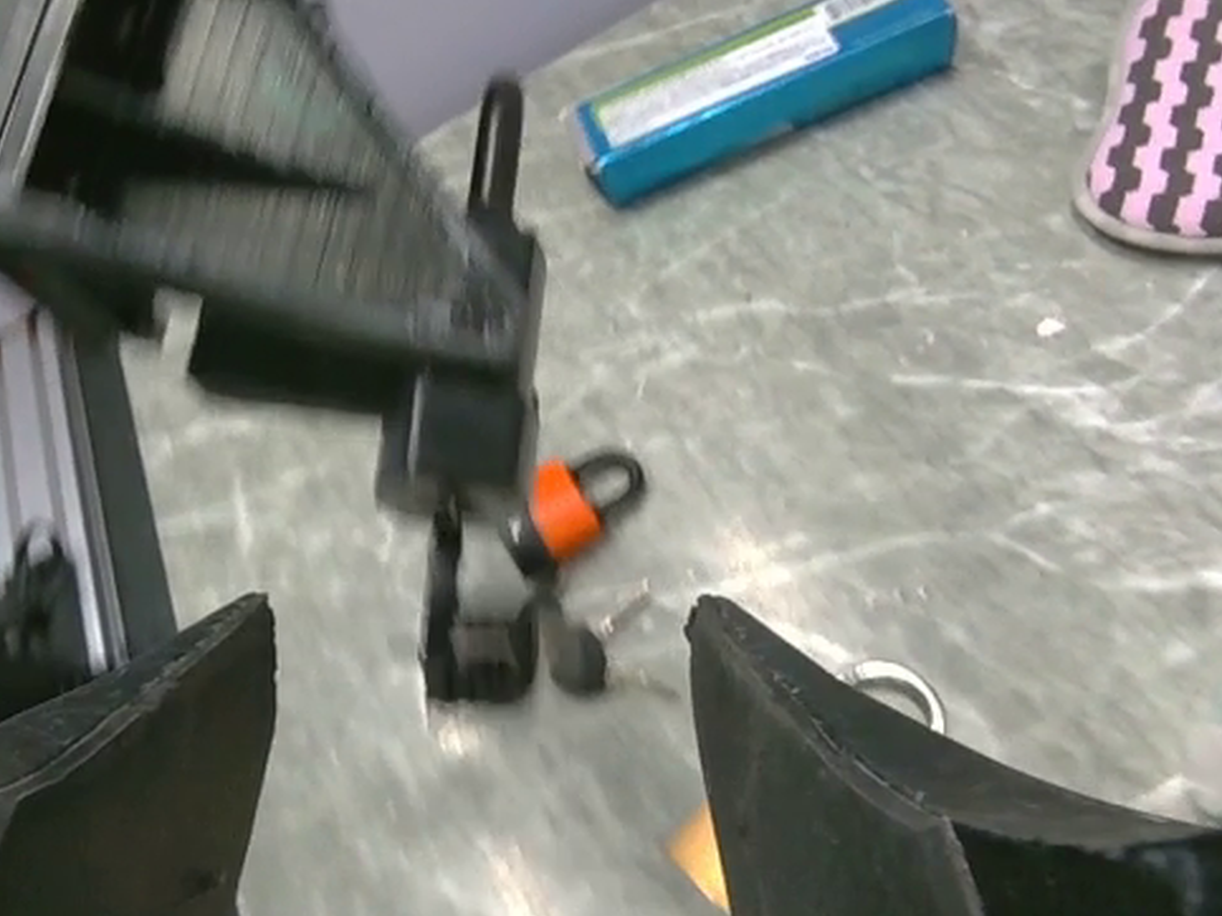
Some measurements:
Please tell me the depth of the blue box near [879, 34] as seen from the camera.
0.488m

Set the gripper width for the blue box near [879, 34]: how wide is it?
0.053m

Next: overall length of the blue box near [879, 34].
0.188m

